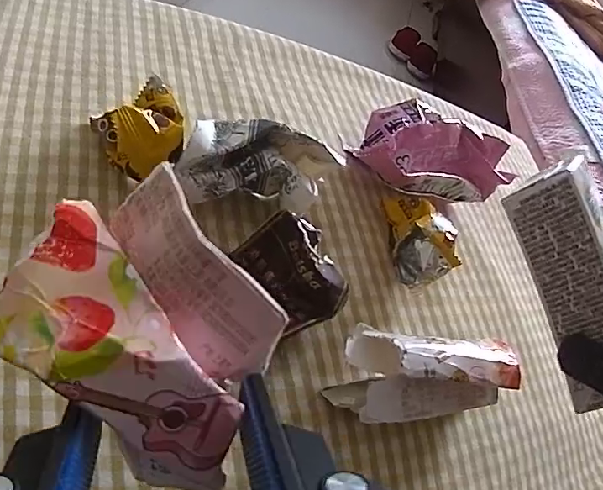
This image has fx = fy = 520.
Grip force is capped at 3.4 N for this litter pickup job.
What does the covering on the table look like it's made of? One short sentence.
It looks like checked woven fabric.
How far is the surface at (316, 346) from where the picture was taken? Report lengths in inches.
9.9
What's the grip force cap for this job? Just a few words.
3.4 N
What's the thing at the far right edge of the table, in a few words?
silvery-grey box with small print
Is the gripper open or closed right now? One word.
Open
